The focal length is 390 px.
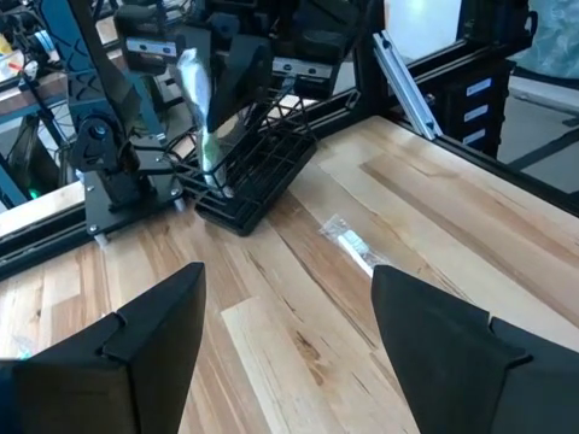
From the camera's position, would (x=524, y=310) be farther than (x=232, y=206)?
No

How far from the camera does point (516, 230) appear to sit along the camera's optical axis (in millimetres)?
362

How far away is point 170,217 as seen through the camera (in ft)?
1.595

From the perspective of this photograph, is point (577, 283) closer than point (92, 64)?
Yes

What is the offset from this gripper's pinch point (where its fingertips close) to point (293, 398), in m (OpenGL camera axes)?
(0.002, -0.111, -0.171)

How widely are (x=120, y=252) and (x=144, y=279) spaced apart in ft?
0.224

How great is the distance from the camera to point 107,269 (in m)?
0.432

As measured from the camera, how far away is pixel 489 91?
63.4cm

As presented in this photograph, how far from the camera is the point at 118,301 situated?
15.32 inches

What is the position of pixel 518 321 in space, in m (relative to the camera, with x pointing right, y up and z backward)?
(0.165, -0.076, -0.297)

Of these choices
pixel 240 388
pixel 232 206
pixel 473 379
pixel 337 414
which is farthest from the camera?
pixel 232 206

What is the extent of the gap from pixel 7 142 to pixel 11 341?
1.586 m

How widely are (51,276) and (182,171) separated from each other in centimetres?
20.6

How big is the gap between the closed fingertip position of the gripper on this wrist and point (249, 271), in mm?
282

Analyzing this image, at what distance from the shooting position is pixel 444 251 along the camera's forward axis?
361 millimetres

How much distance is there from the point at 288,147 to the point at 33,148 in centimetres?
176.4

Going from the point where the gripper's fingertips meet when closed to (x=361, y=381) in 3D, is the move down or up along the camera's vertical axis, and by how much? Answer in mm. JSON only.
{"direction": "down", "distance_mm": 97}

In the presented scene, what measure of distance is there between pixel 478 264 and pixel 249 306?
20.0cm

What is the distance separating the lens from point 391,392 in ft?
0.894

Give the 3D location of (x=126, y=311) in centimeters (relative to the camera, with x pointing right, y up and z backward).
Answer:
(-3.2, -1.9, -7.4)

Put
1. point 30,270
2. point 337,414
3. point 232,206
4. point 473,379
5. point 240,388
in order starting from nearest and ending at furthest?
point 473,379
point 337,414
point 240,388
point 232,206
point 30,270

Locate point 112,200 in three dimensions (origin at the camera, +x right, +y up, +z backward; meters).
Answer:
(-0.223, 0.021, -0.475)

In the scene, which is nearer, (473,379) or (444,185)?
(473,379)

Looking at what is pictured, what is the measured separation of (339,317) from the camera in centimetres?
32.6

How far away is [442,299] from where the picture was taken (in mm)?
85

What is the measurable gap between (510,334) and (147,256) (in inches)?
16.43

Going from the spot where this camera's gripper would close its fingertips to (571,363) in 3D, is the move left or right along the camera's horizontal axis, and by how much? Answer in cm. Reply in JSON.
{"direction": "right", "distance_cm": 4.2}
